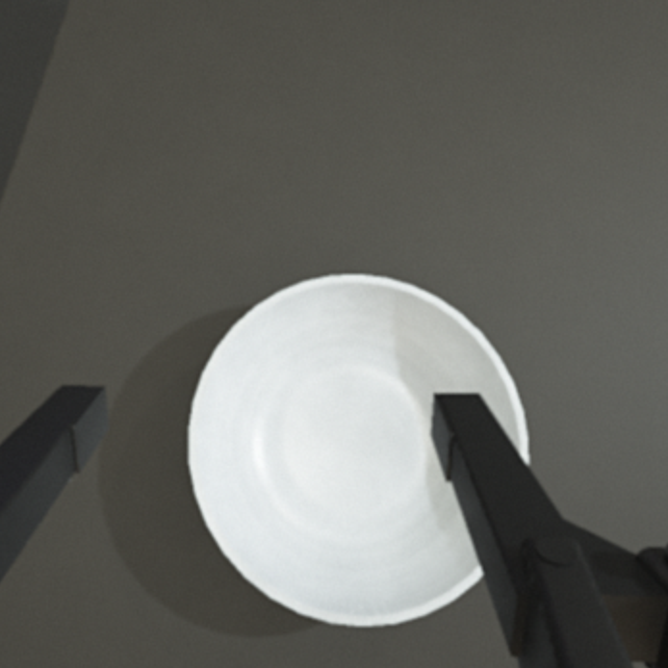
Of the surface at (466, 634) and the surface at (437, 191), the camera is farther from the surface at (437, 191).
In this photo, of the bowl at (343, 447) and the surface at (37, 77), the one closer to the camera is the bowl at (343, 447).
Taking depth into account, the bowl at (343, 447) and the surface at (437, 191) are 5.3 inches apart.
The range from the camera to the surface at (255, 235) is 11.5 inches.
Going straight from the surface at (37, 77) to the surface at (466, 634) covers 44.2 inches.
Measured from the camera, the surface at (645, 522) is 11.2 inches away.
